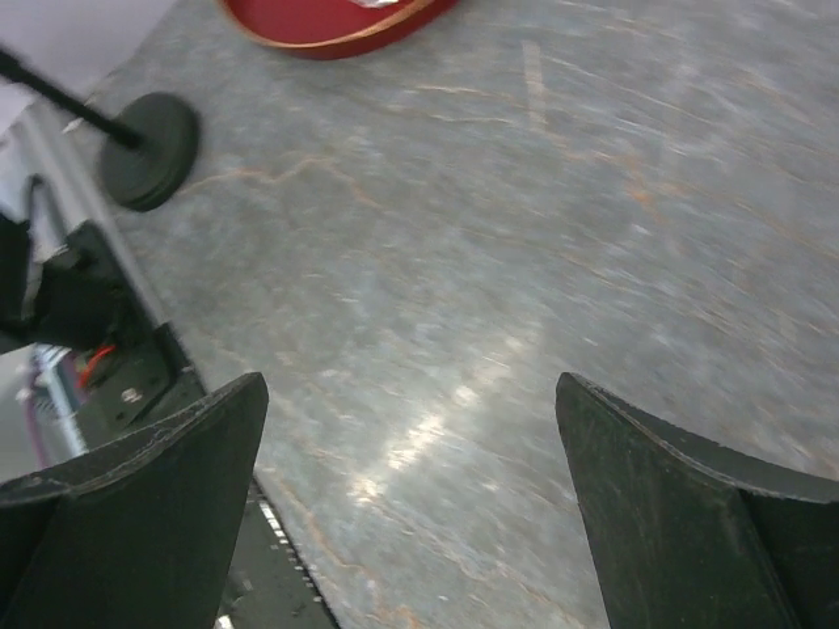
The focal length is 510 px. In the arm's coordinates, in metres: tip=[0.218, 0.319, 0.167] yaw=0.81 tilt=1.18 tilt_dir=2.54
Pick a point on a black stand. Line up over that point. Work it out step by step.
Black stand: pixel (150, 151)
Where the gripper would land: (517, 424)
Offset right in the picture ~ -0.297 m
Offset up in the picture ~ 0.241 m
Picture right, in the arm's axes = (cos(yaw), sin(yaw)) = (cos(0.81), sin(0.81)) = (0.689, 0.724)
Picture up, in the arm's axes = (-sin(yaw), cos(yaw)) = (-0.724, 0.689)
Move = offset right * picture right + offset up * picture up = -0.297 * (0.689, 0.724) + 0.241 * (-0.724, 0.689) = (-0.379, -0.049) m
Target = tip + move = (0.218, 0.319) + (-0.379, -0.049) = (-0.161, 0.270) m
Length of the move = sqrt((-0.379)**2 + (-0.049)**2) = 0.382 m
Lined up before moving (within 0.02 m)? 0.382 >= 0.02, so no
